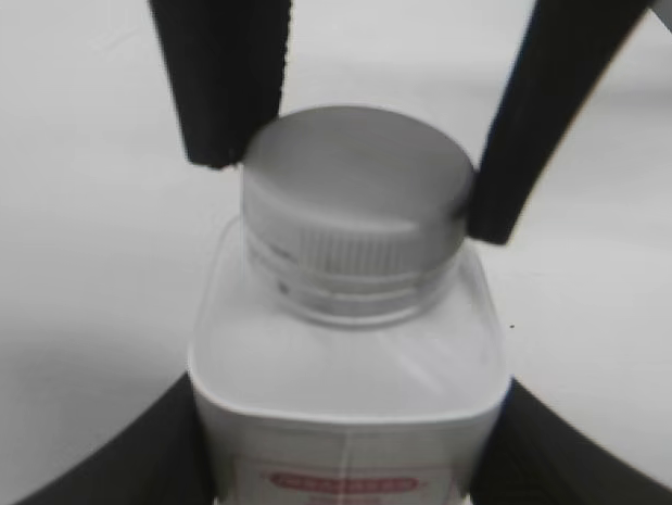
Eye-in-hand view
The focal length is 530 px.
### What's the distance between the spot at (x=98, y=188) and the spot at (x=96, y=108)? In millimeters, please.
84

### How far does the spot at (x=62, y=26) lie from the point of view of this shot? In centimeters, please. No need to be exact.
41

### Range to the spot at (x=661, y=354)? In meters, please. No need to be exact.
0.23

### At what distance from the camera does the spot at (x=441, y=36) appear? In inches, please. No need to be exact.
17

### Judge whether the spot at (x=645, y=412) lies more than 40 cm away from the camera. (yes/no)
No

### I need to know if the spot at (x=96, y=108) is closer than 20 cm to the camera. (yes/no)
No

